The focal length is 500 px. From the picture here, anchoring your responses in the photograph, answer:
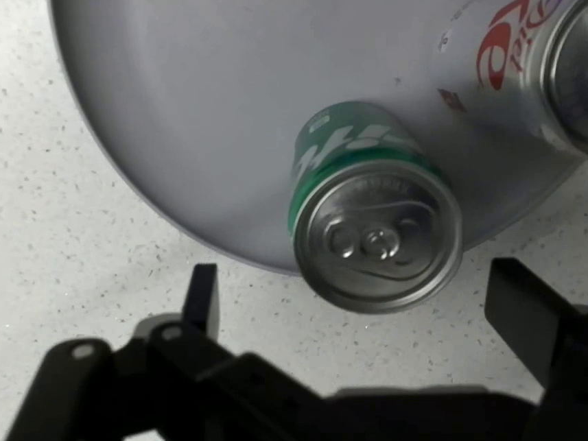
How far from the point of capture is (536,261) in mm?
277

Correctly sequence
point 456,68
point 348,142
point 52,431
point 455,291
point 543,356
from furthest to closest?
point 455,291 → point 456,68 → point 348,142 → point 543,356 → point 52,431

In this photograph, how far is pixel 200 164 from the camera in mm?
255

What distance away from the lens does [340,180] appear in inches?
6.01

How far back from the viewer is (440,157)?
0.256 metres

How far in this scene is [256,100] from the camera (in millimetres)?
246

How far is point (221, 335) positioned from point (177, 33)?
0.544 feet

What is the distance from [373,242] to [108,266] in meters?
0.176

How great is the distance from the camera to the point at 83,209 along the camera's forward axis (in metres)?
0.265

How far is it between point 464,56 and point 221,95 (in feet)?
0.361

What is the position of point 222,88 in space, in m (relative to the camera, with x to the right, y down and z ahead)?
(-0.035, -0.064, 0.244)

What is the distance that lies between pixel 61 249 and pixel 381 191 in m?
0.198

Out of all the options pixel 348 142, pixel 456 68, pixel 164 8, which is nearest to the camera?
pixel 348 142

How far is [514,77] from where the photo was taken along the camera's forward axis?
0.158m

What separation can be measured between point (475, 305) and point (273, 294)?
11.2 cm

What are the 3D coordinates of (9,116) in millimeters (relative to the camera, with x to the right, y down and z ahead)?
(-146, -53, 249)

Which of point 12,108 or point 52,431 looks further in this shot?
point 12,108

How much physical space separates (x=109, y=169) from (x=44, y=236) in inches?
2.22

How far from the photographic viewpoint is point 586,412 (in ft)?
0.283

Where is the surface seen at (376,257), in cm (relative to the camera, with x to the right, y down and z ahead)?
(2.5, 1.2, 15.9)

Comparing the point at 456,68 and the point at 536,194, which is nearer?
the point at 456,68

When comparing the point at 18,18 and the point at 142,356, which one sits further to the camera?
the point at 18,18

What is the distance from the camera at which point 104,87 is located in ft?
0.784
